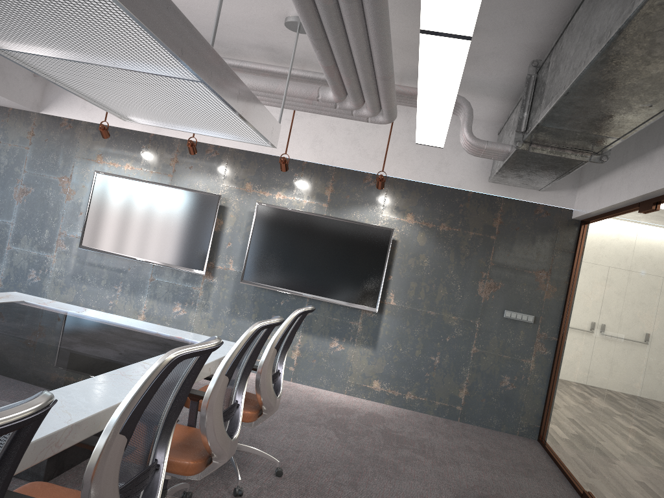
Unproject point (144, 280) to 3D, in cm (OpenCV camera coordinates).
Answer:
(-225, 38, 692)

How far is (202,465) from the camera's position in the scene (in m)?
2.70

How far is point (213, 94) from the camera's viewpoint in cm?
343

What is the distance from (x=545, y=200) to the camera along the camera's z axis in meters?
6.33

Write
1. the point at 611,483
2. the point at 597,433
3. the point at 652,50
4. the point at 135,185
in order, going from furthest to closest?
the point at 135,185, the point at 597,433, the point at 611,483, the point at 652,50

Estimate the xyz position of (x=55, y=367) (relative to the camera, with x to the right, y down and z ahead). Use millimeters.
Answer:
(-1285, 550, 2672)

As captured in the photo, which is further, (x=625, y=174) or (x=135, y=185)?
(x=135, y=185)

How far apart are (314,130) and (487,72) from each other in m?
2.31

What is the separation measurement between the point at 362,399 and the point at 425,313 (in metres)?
1.20

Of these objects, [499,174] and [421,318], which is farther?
[421,318]

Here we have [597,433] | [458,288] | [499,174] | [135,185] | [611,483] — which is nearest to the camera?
[611,483]

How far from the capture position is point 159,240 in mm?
6786

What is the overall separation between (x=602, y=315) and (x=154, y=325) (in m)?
3.79

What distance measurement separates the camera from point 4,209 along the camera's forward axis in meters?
7.21

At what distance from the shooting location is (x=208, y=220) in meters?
6.71

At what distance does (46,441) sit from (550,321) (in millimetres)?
5505

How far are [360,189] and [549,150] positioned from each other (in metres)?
2.57

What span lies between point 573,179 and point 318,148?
2.87 metres

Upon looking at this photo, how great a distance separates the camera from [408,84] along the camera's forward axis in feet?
18.9

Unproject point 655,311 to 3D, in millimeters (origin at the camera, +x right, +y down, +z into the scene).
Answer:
(2267, 439, 4034)

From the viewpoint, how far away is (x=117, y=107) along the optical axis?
4476 millimetres

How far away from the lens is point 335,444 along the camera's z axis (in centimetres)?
473

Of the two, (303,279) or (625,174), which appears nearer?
(625,174)
